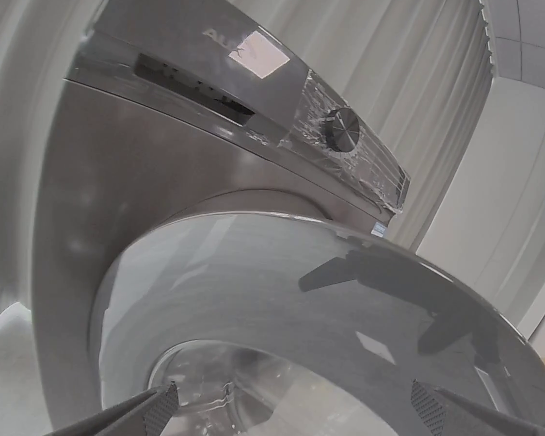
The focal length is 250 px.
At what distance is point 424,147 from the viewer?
160.8 cm

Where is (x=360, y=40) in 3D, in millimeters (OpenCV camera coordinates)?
(346, -751, 911)

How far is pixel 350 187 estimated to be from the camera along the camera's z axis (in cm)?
38.5

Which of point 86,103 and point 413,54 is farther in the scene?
point 413,54

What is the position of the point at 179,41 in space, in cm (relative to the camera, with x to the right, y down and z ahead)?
(-7.6, -14.5, 18.1)

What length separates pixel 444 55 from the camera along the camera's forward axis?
1.310 meters

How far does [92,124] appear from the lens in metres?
0.175

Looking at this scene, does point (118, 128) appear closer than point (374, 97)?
Yes

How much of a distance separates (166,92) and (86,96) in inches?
2.56

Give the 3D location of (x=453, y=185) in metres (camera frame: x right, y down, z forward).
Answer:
(1.834, -0.394, 2.224)

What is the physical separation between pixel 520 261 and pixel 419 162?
4.829ft

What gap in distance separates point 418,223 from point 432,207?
279mm

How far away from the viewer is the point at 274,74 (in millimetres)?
243

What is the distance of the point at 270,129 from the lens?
263mm

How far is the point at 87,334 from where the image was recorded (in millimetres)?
225

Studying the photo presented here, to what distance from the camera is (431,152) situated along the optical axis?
171.3 centimetres

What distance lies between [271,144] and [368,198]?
0.762ft

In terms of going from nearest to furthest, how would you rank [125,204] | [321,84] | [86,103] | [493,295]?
[86,103], [125,204], [321,84], [493,295]

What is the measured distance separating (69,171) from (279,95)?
0.206 metres

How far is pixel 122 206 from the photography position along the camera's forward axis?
0.215 metres

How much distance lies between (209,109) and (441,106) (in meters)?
1.946

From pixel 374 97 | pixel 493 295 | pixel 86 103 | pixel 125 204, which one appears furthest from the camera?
pixel 493 295
